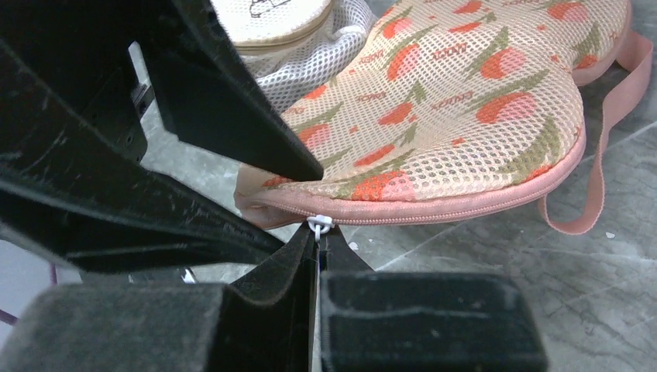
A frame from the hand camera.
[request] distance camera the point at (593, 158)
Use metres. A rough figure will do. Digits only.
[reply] 0.22
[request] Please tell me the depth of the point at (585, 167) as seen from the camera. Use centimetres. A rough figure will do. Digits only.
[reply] 23
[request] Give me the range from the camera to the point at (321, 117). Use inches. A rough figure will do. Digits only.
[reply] 8
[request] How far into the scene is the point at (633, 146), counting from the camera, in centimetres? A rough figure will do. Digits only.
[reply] 22
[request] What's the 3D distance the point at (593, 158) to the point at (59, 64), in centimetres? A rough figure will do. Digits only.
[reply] 28
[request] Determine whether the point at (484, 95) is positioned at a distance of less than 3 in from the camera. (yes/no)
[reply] No
